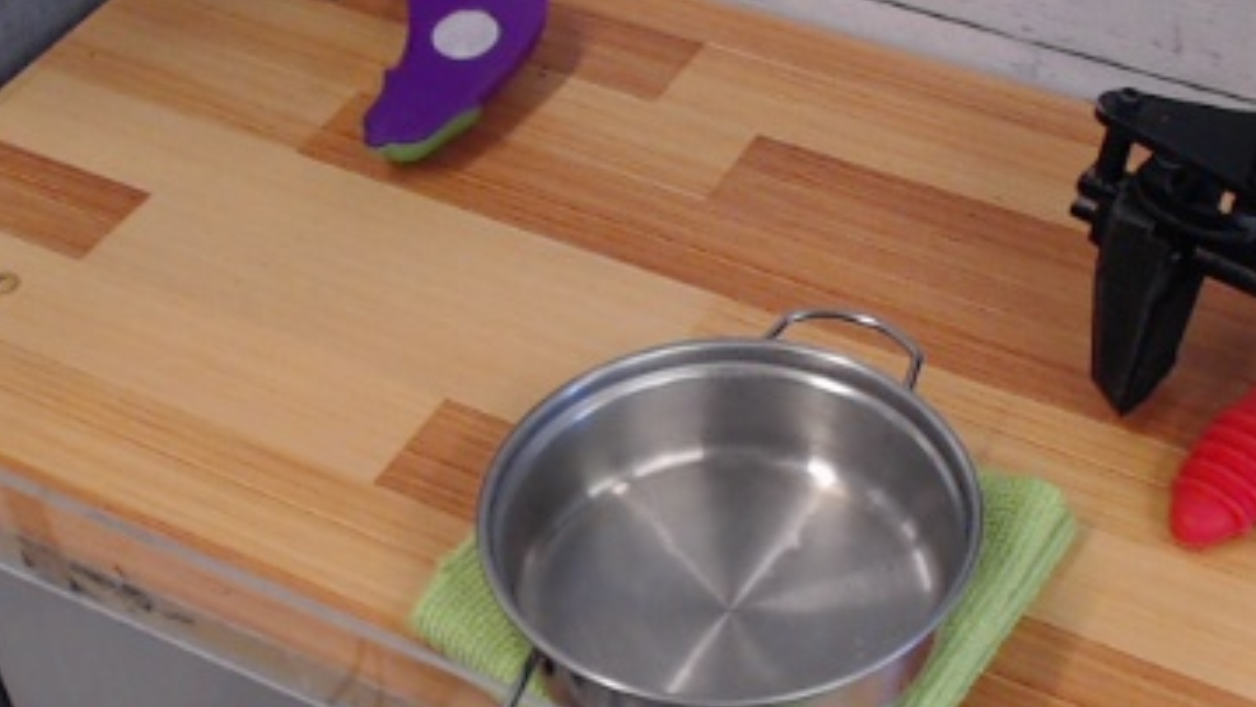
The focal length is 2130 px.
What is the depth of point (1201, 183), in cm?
45.8
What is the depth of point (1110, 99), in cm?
44.9
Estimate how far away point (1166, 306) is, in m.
0.466
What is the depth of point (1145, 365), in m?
0.476
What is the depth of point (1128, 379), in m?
0.471
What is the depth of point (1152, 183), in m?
0.449
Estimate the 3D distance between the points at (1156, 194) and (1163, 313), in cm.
3.0
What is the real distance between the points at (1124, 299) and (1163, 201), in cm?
2.3
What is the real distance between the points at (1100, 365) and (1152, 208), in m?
0.043
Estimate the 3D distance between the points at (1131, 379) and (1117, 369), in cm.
0.4
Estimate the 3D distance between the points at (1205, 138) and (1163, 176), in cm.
1.2
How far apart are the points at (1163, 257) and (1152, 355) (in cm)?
3.7
